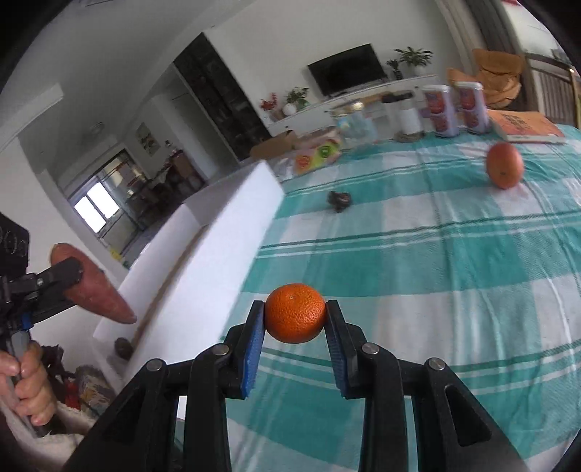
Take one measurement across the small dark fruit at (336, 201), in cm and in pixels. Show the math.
True size: about 4.0 cm
Endpoints: (327, 200), (352, 203)
Apparent size = sqrt((352 - 327)^2 + (203 - 200)^2) = 25 px
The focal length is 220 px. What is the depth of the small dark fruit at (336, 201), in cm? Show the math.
Distance from the camera = focal length * true size / apparent size = 220 * 4.0 / 25 = 35.2 cm
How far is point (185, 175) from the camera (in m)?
3.657
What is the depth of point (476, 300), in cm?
15.5
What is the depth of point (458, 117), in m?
0.336
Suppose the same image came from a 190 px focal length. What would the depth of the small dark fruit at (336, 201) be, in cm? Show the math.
Distance from the camera = focal length * true size / apparent size = 190 * 4.0 / 25 = 30.4 cm
